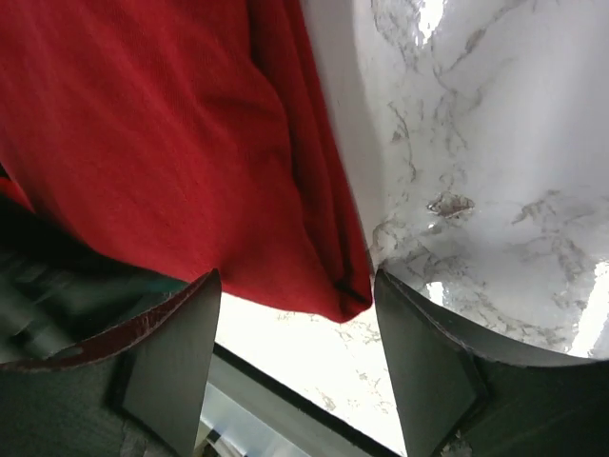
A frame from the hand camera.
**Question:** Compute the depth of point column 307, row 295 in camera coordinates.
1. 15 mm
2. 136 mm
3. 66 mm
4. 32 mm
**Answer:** 2

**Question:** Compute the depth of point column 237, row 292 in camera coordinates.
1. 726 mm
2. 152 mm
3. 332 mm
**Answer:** 2

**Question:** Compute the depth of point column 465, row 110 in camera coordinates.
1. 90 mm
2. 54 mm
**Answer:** 1

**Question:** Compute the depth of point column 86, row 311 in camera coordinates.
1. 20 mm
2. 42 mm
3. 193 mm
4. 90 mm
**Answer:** 3

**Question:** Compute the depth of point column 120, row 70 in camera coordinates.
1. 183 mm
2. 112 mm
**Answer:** 2

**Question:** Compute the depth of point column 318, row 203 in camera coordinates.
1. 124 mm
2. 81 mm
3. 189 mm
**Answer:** 1

